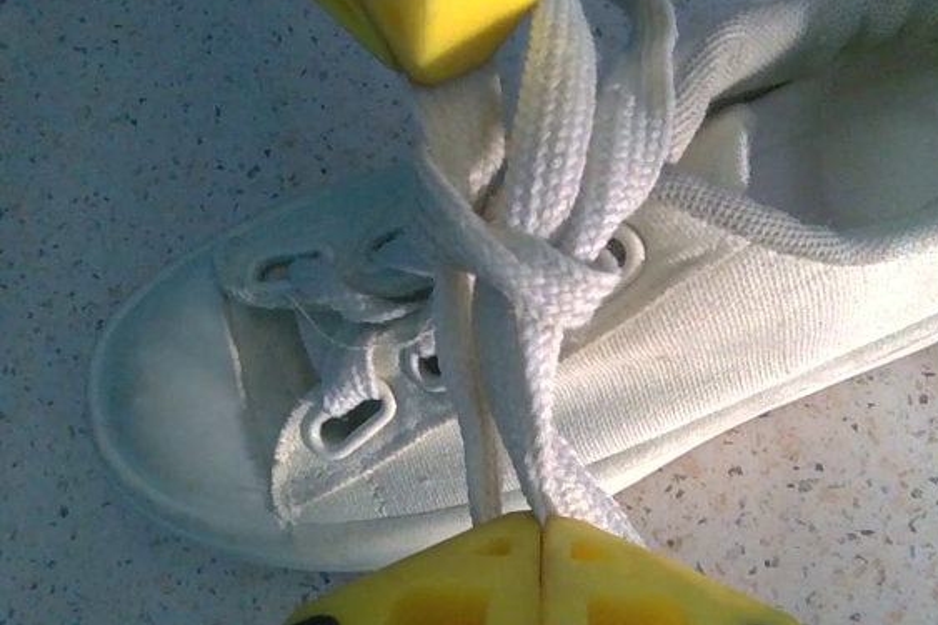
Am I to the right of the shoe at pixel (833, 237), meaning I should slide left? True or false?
false
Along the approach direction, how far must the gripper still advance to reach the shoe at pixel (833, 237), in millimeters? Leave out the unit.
29
